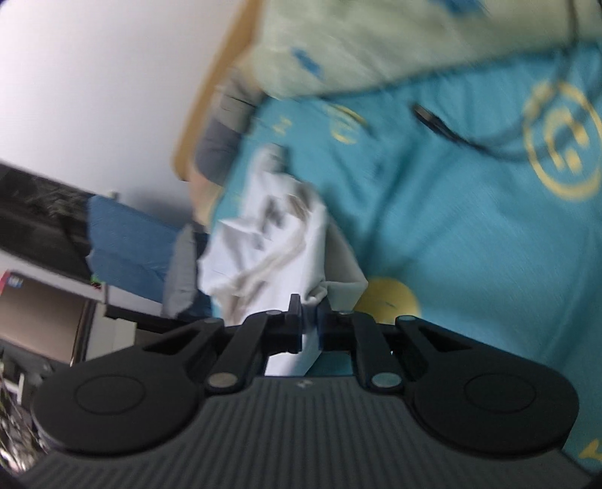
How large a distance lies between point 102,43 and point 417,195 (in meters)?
1.29

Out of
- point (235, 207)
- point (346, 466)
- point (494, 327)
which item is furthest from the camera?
point (235, 207)

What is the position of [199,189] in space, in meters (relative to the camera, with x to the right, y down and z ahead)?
(-0.319, -0.132, 0.785)

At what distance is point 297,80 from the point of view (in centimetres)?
36.7

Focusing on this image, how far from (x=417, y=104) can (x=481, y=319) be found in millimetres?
214

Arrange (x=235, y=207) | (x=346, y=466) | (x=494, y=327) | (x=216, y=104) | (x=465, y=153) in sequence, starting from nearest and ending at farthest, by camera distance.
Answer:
1. (x=346, y=466)
2. (x=494, y=327)
3. (x=465, y=153)
4. (x=235, y=207)
5. (x=216, y=104)

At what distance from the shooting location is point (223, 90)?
687 millimetres

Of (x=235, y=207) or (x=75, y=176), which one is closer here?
(x=235, y=207)

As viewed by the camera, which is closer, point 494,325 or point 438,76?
point 494,325

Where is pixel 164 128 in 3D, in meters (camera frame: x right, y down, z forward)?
(-0.614, -0.455, 1.038)

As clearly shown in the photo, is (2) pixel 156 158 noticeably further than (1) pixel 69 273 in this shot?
No

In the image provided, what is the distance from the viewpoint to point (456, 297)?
0.516 feet

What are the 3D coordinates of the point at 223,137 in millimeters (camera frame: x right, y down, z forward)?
(-227, -265, 717)

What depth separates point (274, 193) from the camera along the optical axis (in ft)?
1.18

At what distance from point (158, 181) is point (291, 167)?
3.431ft

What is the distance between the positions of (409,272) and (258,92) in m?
0.64

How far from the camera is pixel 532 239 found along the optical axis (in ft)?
0.41

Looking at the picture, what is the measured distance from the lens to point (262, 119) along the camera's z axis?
65.3cm

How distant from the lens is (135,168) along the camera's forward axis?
3.682ft

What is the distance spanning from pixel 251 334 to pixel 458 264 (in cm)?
14.6

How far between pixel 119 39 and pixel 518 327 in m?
1.35

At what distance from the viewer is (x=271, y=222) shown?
349 millimetres

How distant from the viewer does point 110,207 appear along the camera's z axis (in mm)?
1005
